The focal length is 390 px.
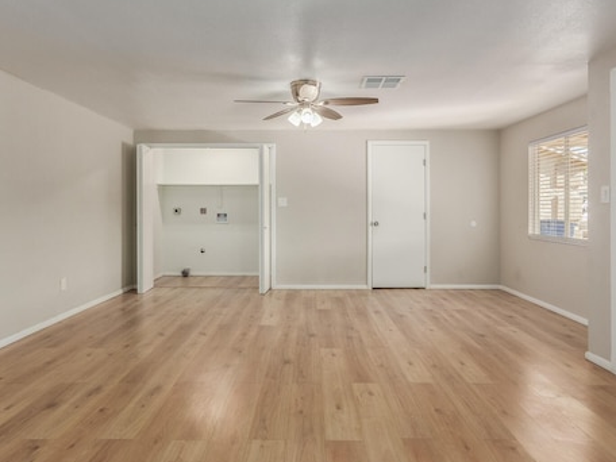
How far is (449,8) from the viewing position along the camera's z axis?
2226 mm

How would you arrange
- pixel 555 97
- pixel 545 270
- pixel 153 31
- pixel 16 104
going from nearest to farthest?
pixel 153 31
pixel 16 104
pixel 555 97
pixel 545 270

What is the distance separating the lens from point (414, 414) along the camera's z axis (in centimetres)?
237

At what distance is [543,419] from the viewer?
2.33 m

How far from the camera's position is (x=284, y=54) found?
2.86 m

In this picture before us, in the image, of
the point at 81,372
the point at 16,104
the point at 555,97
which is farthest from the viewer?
the point at 555,97

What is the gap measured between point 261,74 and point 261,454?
9.10 ft

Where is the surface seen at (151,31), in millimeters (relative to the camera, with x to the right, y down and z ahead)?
(-1025, -1312, 2476)

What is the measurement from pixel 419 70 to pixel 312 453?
2.92 metres

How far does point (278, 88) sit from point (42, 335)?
326cm

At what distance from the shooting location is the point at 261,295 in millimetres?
5526

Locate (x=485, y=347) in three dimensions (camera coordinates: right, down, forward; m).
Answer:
(1.54, 1.00, 3.48)

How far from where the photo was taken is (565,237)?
451 centimetres

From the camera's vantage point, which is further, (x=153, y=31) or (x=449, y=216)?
(x=449, y=216)

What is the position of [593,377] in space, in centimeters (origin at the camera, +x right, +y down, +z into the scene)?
(205, 104, 290)

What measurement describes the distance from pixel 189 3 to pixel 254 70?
1.08m

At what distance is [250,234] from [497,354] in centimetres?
479

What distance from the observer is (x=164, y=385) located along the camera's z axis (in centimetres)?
272

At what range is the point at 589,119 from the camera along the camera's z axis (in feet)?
10.3

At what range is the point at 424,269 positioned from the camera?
19.6 feet

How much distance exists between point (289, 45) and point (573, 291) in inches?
158

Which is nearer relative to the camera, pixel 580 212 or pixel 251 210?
pixel 580 212

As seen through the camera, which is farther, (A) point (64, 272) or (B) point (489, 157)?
(B) point (489, 157)
